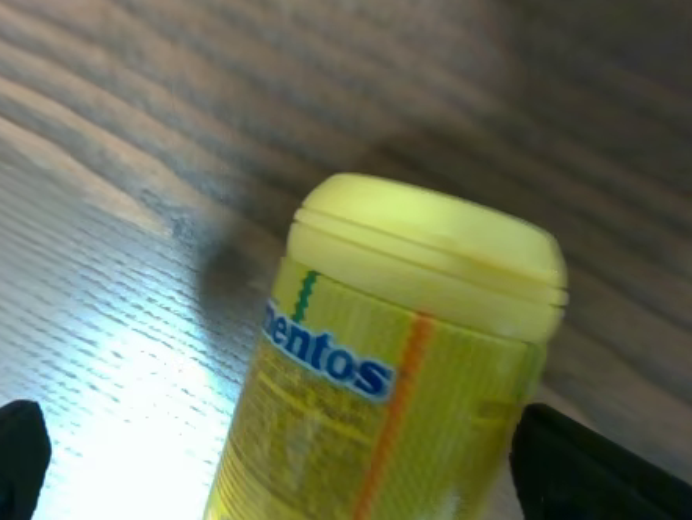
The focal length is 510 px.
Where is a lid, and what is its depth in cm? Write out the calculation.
Location: (404, 241)
Opposite edges: (413, 309), (451, 196)
Size in pixels = sqrt((451 - 413)**2 + (309 - 196)**2) = 119 px
Real size ~ 2.1 cm
Depth = focal length * real size / size in pixels = 510 * 2.1 / 119 = 9.0 cm
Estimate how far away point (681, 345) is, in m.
0.137
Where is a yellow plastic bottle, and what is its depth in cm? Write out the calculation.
Location: (415, 310)
Opposite edges: (259, 343), (515, 420)
Size in pixels = sqrt((515 - 259)**2 + (420 - 343)**2) = 267 px
Real size ~ 4.9 cm
Depth = focal length * real size / size in pixels = 510 * 4.9 / 267 = 9.4 cm
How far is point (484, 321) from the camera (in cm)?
8.5
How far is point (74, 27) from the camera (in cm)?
14.4
